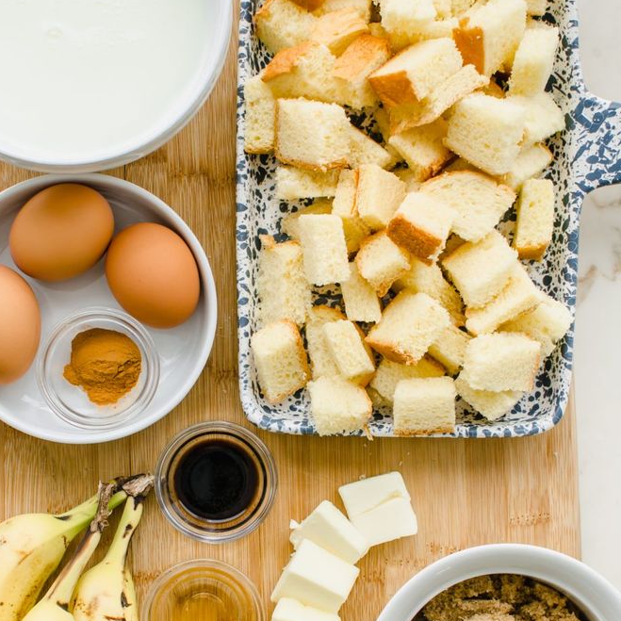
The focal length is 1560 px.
To pick up the cubed white bread @ x=471, y=201, how wide is it across?
[a] 5.3 centimeters
[b] 3.1 centimeters
[c] 9.1 centimeters
Answer:
[b] 3.1 centimeters
How broad is the small glass bowl of cinnamon @ x=98, y=369?
[a] 5.8 centimeters
[b] 2.7 centimeters
Answer:
[a] 5.8 centimeters
Check whether the width of the cube of butter @ x=317, y=578 is under 1 centimeter.
[a] No
[b] Yes
Answer:
[a] No
What is the depth value of the cubed white bread @ x=471, y=201?
[a] 73.8 centimeters
[b] 40.2 centimeters
Answer:
[a] 73.8 centimeters
